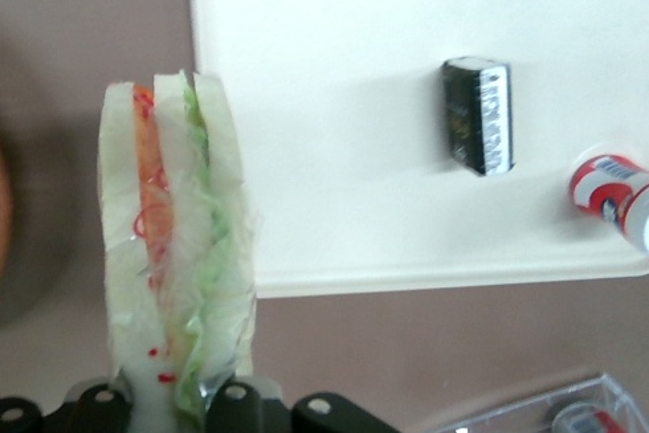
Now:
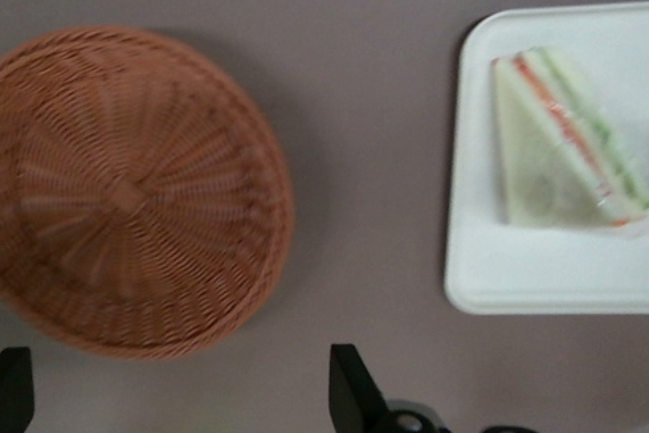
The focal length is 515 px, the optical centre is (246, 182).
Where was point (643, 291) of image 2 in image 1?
[426, 264]
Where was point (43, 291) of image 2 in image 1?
out of view
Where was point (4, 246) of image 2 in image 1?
out of view
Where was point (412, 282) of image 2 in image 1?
hidden
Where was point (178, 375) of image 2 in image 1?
out of view
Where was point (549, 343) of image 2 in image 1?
[340, 326]
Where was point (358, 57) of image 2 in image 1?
[81, 4]
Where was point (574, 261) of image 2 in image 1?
[351, 234]
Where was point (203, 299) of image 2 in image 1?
out of view
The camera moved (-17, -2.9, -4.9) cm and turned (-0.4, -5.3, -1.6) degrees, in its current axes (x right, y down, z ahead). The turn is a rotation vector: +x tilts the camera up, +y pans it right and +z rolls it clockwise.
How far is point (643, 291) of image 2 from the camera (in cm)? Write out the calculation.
Same point in image 1: (426, 264)
Lens distortion: small
With the camera's turn undone = (426, 264) rotated by (0.4, 5.3, 1.6) degrees = (479, 269)
Shift in x = 479 − 643 = -164 px
Pixels from centre = 479 − 246 = 233 px
Depth = (focal length × move right − pixels from centre × move ahead) / shift = (515 × (-17) − 233 × (-4.9)) / (-164) = (-8755 − (-1141.7)) / (-164) = -7613.3 / (-164) = 46.4 cm
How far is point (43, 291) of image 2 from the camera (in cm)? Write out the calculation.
Same point in image 1: out of view, so can't triangulate
Estimated depth ≈ 48.3 cm
